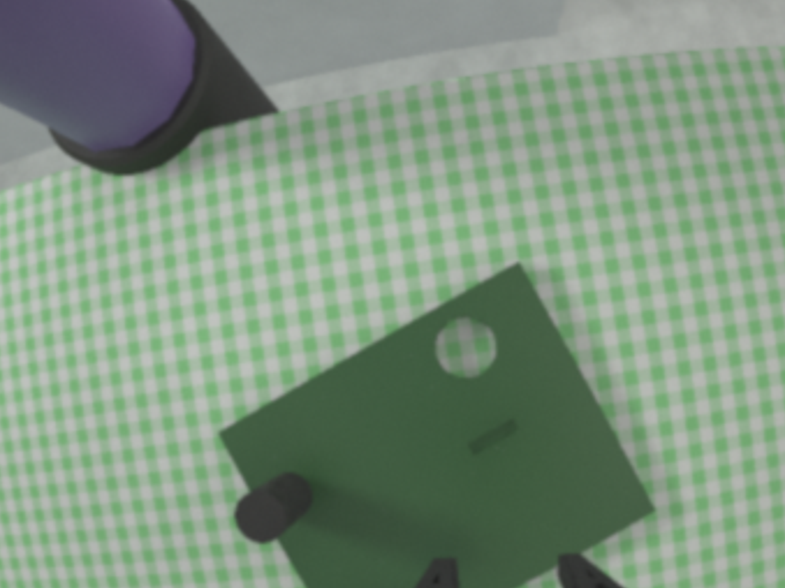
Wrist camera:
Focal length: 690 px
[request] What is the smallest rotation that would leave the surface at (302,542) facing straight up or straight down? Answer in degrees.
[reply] 0
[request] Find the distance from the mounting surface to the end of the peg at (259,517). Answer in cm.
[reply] 4
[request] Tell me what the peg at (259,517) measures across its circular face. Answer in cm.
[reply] 2
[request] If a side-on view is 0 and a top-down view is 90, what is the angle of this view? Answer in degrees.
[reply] 81
